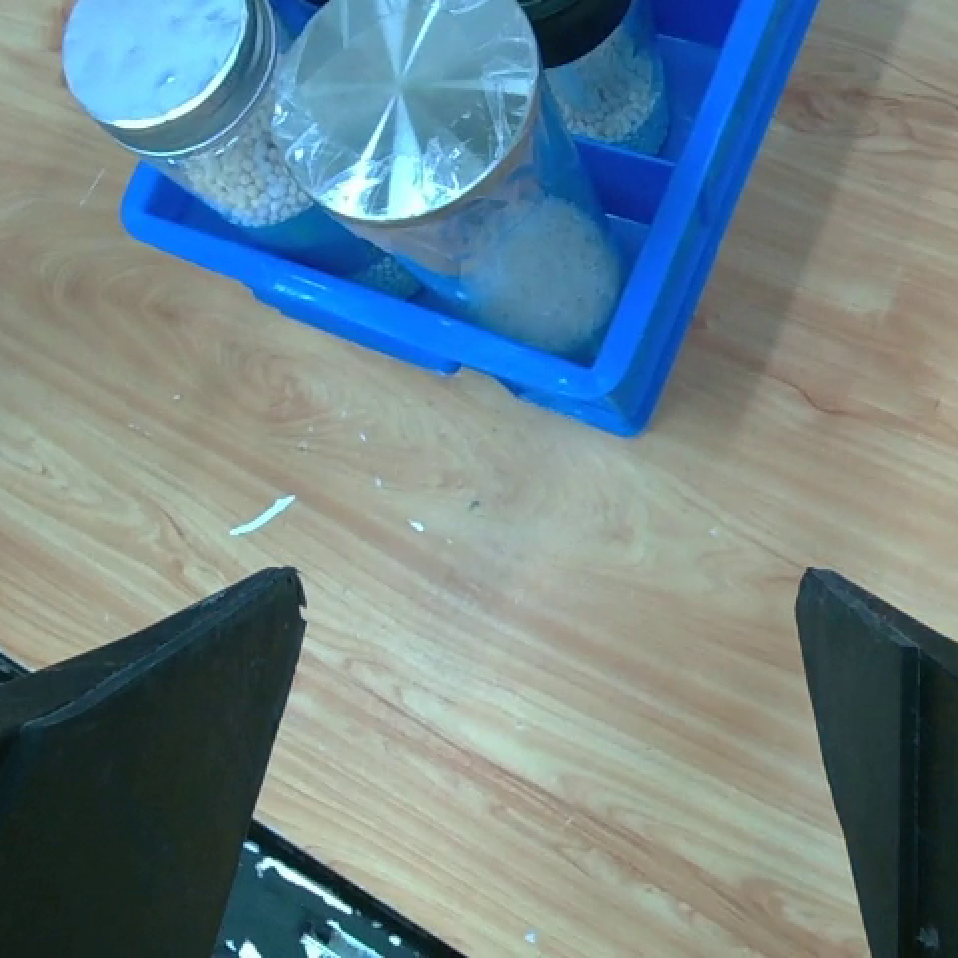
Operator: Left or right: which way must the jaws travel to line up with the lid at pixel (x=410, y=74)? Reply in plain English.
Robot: My answer: left.
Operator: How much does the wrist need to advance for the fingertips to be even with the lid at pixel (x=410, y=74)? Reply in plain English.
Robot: Roughly 12.3 cm.
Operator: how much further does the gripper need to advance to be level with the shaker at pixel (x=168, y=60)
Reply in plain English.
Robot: Looks like 14.7 cm.
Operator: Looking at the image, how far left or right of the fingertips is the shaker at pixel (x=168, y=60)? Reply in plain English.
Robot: Should be 10.4 cm to the left.
